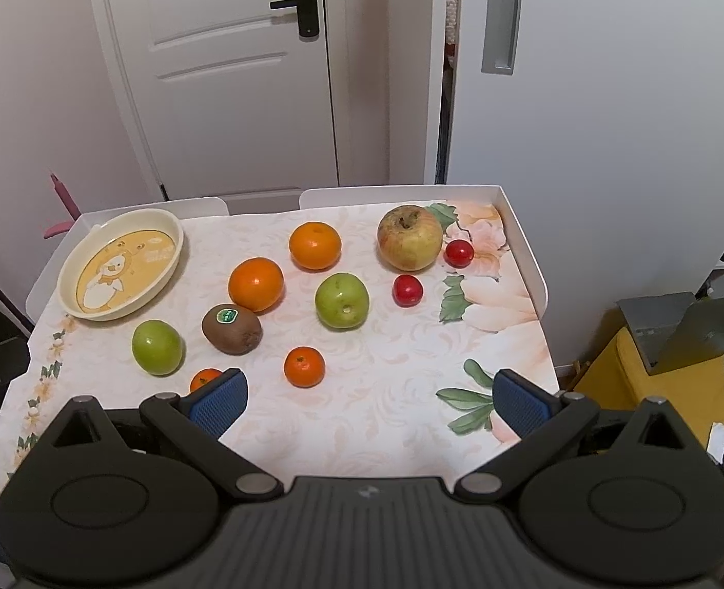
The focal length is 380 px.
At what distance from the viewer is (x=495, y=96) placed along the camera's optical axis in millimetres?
458

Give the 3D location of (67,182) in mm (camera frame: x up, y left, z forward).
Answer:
(350, 940, 912)

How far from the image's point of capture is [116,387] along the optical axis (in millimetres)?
343

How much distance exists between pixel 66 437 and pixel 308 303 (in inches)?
13.75

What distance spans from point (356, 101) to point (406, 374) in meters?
1.14

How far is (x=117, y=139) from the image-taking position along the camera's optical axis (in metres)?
1.16

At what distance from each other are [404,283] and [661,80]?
546mm

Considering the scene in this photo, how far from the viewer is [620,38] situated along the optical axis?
1.183 feet

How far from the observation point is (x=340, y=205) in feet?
1.67

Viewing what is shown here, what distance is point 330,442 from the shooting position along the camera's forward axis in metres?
0.31

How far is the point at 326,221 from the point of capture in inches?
19.64

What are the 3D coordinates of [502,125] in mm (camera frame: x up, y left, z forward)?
(245, -203, 492)

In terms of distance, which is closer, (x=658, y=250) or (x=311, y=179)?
(x=658, y=250)

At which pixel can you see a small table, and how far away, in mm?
(526,254), 408 mm

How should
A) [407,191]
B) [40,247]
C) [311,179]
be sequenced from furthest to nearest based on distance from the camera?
[311,179]
[40,247]
[407,191]

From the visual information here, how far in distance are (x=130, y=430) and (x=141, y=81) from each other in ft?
4.88

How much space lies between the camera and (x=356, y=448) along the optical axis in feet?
1.00
